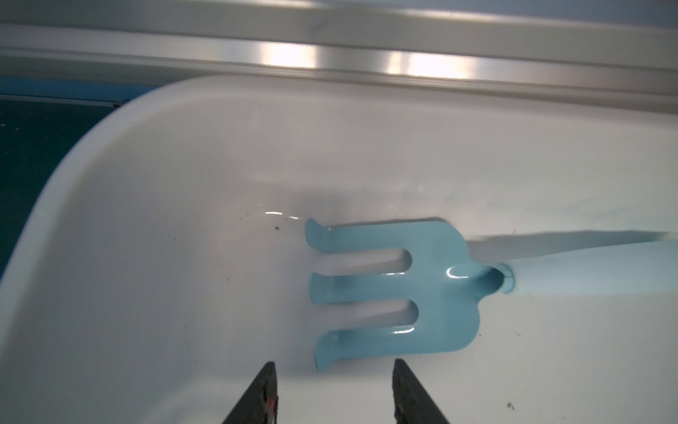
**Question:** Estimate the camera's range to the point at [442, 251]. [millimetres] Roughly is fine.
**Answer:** 128

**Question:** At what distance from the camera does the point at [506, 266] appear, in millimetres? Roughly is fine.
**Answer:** 126

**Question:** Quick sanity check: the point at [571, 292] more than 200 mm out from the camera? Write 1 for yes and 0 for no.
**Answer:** 0

